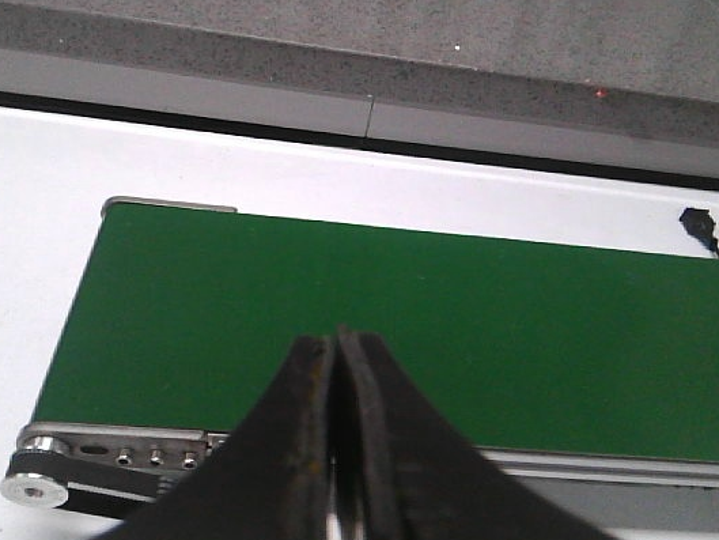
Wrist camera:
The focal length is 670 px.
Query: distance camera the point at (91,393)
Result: Roughly 0.312 meters.
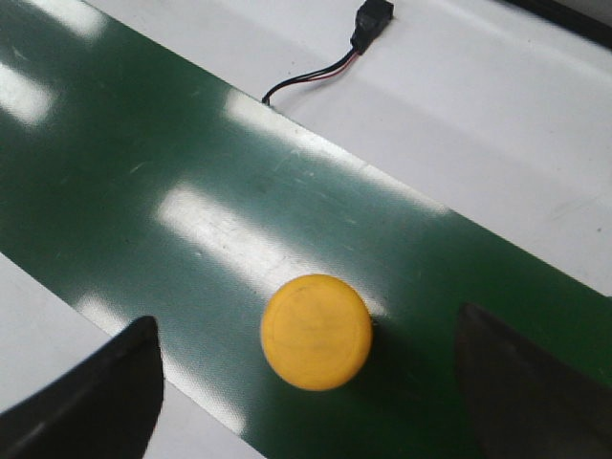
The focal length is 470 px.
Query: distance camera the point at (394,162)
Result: Roughly 0.315 meters.
